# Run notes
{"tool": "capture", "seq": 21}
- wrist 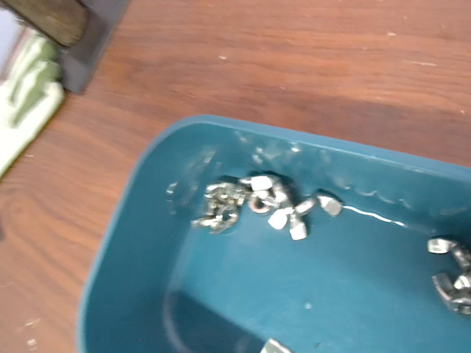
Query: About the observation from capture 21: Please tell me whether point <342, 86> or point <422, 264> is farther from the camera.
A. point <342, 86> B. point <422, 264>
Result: A.
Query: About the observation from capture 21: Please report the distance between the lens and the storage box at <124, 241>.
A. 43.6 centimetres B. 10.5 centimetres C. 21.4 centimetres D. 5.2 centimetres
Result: C.
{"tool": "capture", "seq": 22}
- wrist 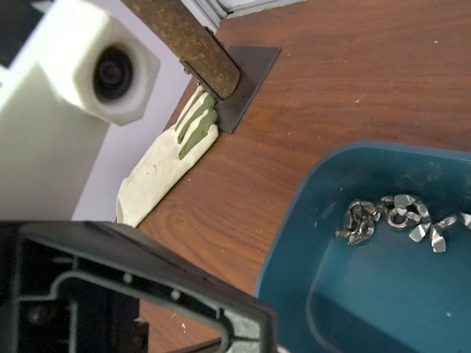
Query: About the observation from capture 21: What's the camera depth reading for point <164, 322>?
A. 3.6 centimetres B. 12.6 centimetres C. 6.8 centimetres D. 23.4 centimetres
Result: D.
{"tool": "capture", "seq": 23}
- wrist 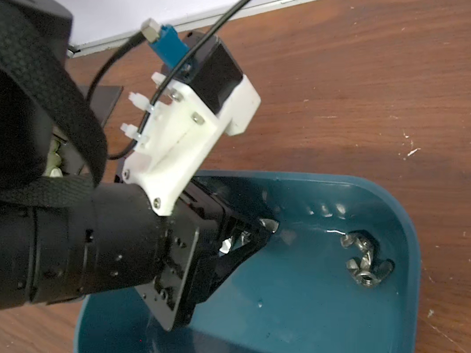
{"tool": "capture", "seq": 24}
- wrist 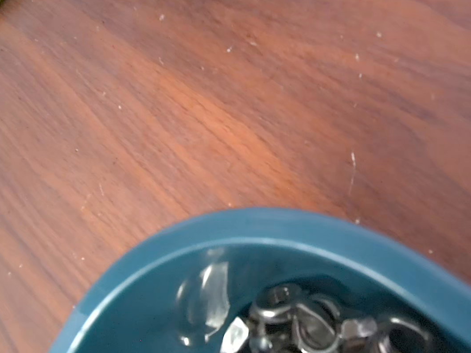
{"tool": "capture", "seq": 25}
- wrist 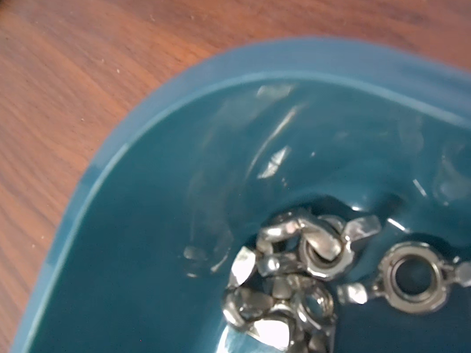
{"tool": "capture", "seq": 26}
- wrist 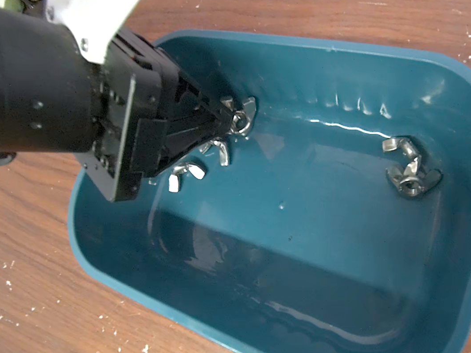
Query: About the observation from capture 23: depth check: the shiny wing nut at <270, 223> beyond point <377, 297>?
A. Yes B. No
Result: A.
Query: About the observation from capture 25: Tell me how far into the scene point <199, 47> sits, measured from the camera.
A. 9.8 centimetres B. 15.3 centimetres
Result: B.
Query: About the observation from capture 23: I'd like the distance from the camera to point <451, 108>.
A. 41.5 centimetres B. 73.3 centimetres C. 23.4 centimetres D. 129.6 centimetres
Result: C.
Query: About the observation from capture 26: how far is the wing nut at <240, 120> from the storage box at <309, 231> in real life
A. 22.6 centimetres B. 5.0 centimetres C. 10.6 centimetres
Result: C.
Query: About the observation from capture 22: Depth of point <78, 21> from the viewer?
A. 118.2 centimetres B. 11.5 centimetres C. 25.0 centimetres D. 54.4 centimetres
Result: B.
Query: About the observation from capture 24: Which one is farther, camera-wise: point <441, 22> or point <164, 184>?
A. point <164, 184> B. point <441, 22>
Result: A.
